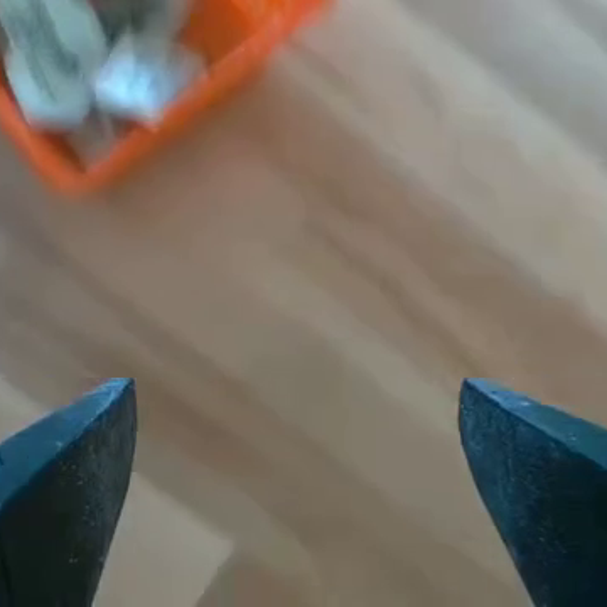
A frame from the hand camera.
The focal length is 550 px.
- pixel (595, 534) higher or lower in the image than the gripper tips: lower
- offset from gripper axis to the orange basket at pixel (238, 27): left 1 inch, up 3 inches
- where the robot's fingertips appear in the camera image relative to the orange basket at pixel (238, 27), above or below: below
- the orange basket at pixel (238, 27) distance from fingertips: 7 inches
